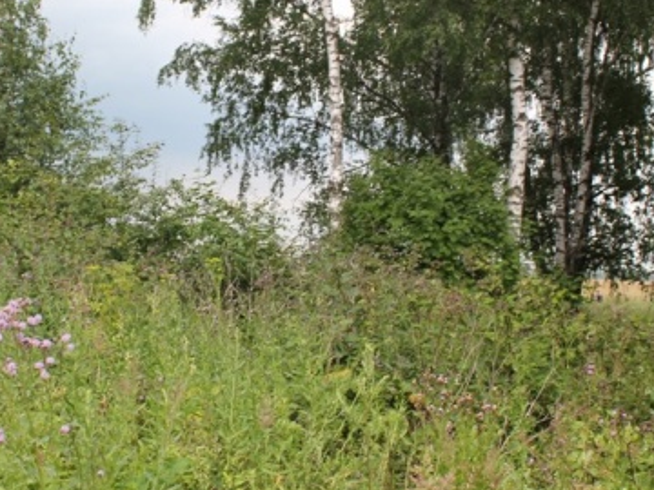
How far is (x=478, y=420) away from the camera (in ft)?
15.6

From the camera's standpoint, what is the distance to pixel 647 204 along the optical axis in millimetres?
17594

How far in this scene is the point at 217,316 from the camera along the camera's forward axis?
5.13m

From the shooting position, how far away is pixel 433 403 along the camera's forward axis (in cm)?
428

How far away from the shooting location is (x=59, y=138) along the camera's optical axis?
1373 centimetres

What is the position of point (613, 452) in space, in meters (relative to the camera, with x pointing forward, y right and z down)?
(3.93, 1.12, 0.82)

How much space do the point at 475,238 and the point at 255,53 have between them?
6482mm

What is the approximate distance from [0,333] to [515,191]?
35.4ft

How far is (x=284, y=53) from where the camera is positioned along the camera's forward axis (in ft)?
56.3

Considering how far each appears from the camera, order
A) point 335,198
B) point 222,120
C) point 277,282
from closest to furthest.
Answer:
1. point 277,282
2. point 335,198
3. point 222,120

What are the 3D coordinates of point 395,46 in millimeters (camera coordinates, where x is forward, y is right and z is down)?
(13559, 943, -2777)

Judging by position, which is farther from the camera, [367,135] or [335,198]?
[367,135]

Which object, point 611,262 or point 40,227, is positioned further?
point 611,262

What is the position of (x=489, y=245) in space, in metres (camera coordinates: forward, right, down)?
(12.65, 2.08, 0.01)

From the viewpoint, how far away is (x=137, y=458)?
3332mm

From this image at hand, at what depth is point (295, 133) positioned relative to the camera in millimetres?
17880

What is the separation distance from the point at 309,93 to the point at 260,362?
13.4 m

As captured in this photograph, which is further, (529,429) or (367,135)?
(367,135)

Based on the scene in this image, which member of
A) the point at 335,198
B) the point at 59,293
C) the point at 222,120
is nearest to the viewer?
the point at 59,293

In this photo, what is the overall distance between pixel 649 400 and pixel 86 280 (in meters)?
3.61

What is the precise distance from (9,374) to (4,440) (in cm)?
29

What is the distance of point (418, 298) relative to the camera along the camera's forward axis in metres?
6.46

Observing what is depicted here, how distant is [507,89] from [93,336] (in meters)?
13.3
